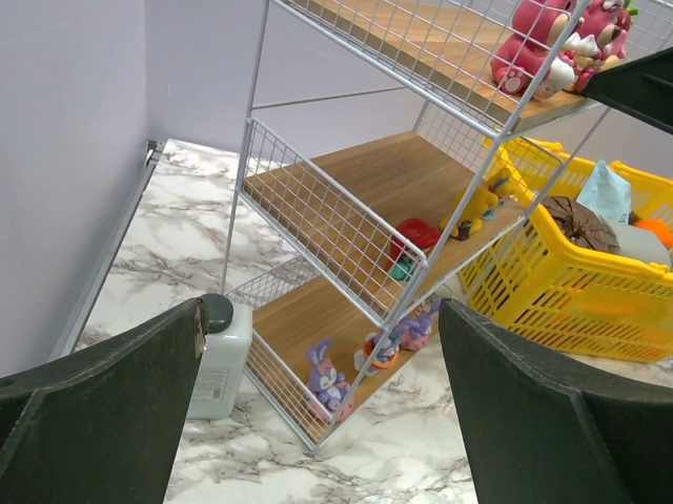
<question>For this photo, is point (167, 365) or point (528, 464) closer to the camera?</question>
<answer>point (528, 464)</answer>
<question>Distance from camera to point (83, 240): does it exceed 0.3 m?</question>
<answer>yes</answer>
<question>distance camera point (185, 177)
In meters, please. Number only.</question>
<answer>0.755</answer>
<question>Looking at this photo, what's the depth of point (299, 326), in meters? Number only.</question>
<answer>0.577</answer>
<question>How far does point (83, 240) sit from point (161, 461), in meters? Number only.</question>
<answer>0.531</answer>
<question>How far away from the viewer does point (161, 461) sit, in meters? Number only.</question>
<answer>0.112</answer>
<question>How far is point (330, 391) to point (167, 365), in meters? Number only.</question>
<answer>0.394</answer>
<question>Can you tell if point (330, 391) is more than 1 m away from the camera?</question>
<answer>no</answer>
